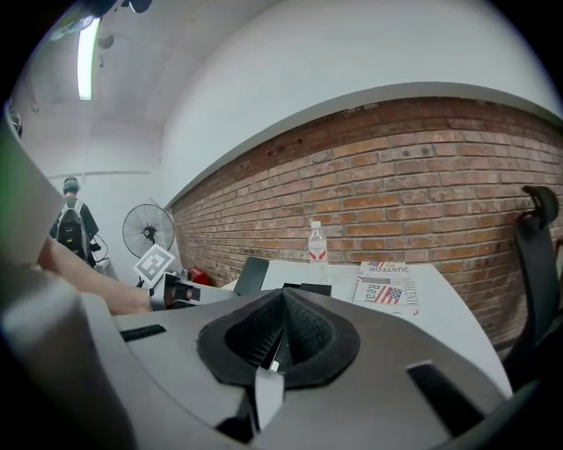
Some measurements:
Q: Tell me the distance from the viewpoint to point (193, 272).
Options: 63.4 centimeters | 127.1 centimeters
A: 127.1 centimeters
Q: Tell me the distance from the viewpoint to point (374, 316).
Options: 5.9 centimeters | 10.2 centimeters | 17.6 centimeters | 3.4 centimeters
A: 5.9 centimeters
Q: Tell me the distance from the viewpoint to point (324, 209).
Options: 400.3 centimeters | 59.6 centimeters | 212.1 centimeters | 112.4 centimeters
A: 59.6 centimeters
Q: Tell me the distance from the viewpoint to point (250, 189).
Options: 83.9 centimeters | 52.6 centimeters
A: 83.9 centimeters
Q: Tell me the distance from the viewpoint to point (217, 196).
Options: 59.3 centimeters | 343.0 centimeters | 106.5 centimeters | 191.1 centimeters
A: 106.5 centimeters
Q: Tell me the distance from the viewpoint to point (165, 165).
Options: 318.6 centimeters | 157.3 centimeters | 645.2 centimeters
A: 157.3 centimeters
